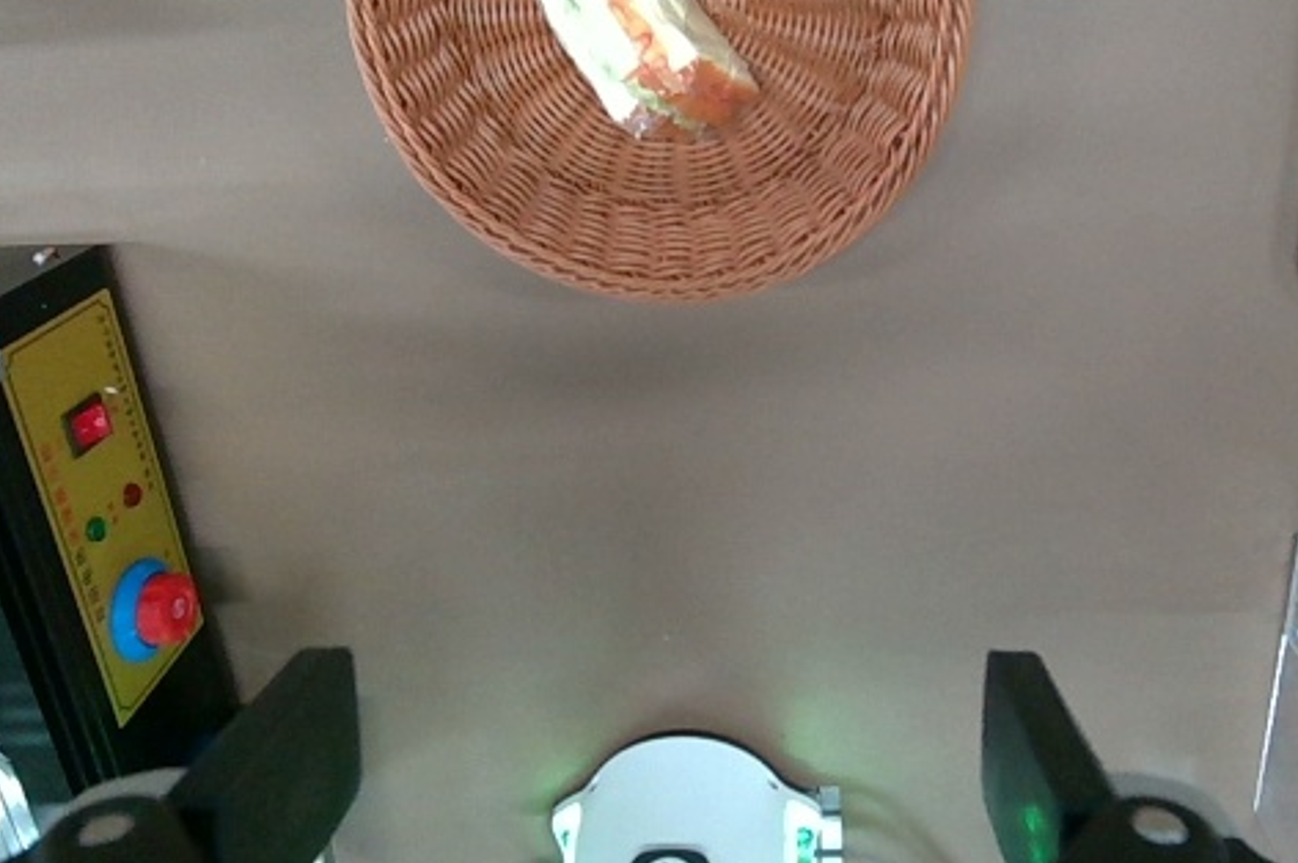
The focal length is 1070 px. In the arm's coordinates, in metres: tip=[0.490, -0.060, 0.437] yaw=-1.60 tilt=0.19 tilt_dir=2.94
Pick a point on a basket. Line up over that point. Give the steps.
Basket: pixel (818, 147)
Where the gripper would land: (756, 144)
Offset right in the picture ≈ 0.033 m
Offset up in the picture ≈ 0.000 m
Picture right, in the arm's axes = (cos(yaw), sin(yaw)) = (cos(-1.60), sin(-1.60)) = (-0.029, -1.000)
Picture up, in the arm's axes = (-sin(yaw), cos(yaw)) = (1.000, -0.029)
Move = offset right × picture right + offset up × picture up = 0.033 × (-0.029, -1.000) + 0.000 × (1.000, -0.029) = (-0.001, -0.033) m
New position = tip + move = (0.490, -0.060) + (-0.001, -0.033) = (0.489, -0.093) m
Length of the move = √((-0.001)² + (-0.033)²) = 0.033 m
Already lined up (within 0.02 m)? 0.033 ≥ 0.02, so no
